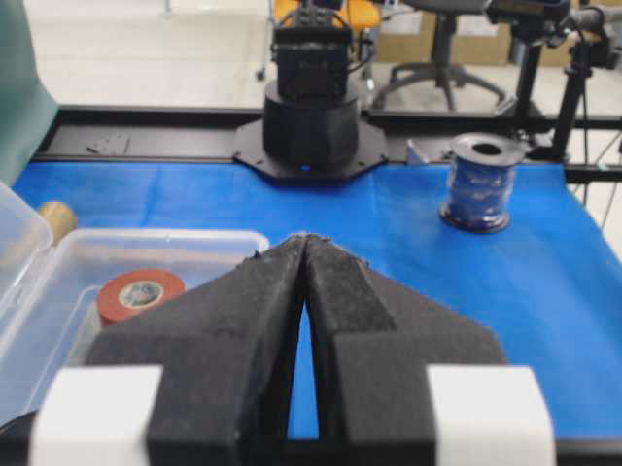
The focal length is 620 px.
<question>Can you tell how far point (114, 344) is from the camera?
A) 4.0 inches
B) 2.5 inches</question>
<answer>B</answer>
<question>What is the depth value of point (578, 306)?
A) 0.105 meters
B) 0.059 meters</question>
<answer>A</answer>
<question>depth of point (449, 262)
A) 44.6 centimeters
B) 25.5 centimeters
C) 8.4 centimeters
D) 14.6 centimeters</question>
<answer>D</answer>
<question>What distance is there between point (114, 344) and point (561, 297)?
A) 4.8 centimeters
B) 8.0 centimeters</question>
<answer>B</answer>
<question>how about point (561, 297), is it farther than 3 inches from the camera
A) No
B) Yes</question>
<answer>B</answer>
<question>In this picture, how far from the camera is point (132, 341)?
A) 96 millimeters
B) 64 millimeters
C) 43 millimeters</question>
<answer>B</answer>
